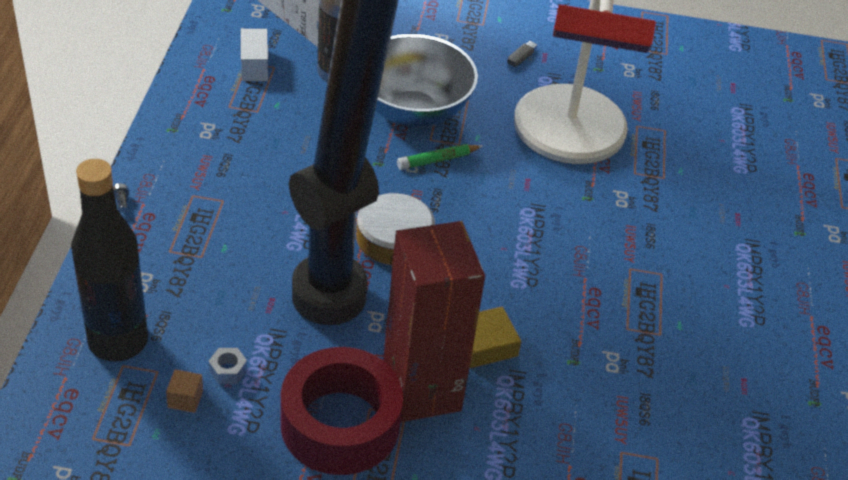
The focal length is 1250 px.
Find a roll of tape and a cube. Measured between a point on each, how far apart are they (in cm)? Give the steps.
Roll of tape: pixel (346, 379), depth ≈ 121.8 cm
Cube: pixel (184, 391), depth ≈ 118.6 cm
Difference across the image ≈ 15.2 cm
Depth difference = 121.8 − 118.6 = 3.2 cm
Straight-line distance = √(difference across the image² + depth difference²) = √(15.2² + 3.2²) = 15.5 cm
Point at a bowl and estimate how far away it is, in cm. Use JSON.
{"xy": [424, 81], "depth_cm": 156.9}
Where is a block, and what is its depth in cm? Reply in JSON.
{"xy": [254, 55], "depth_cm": 153.8}
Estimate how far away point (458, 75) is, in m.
1.55
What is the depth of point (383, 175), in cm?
145.7
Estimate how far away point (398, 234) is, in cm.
111.3
